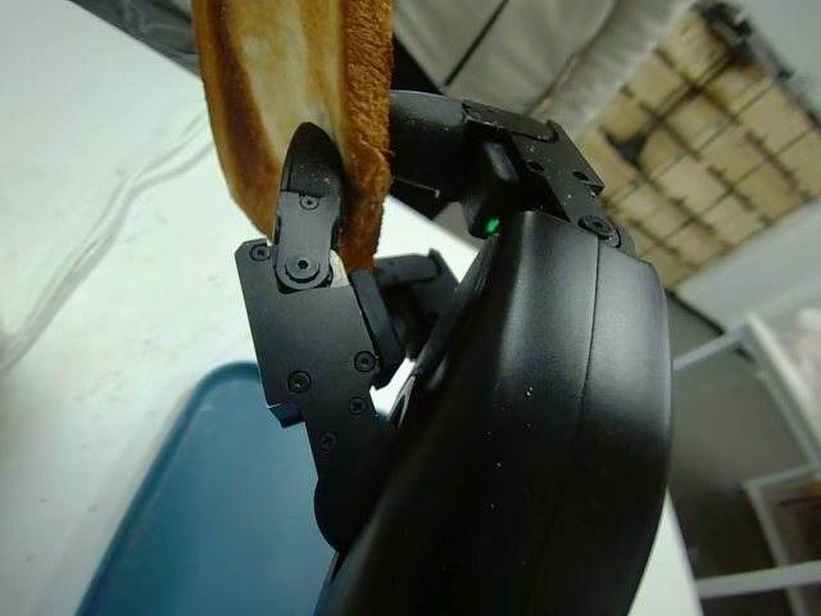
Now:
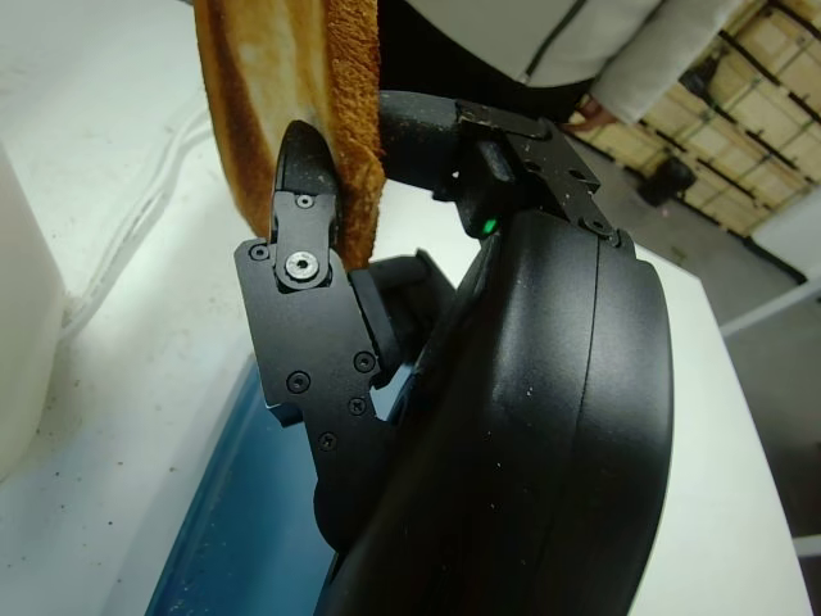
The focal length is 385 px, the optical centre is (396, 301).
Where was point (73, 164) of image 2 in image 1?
[22, 203]
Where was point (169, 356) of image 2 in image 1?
[99, 396]
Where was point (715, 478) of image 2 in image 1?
hidden
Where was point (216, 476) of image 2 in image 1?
[135, 517]
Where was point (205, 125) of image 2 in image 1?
[160, 168]
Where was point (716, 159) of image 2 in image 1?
[645, 220]
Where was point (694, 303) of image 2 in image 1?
hidden
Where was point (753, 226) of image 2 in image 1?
[678, 281]
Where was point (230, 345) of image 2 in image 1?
[162, 387]
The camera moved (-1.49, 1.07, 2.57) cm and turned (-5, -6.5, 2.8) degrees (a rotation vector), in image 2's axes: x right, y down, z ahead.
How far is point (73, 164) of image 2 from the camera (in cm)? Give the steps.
Same point in image 1: (22, 203)
Lens distortion: too large to triangulate
Depth ~ 23.7 cm
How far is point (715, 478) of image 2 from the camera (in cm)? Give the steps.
Same point in image 1: hidden, so can't triangulate
Depth ~ 33.2 cm
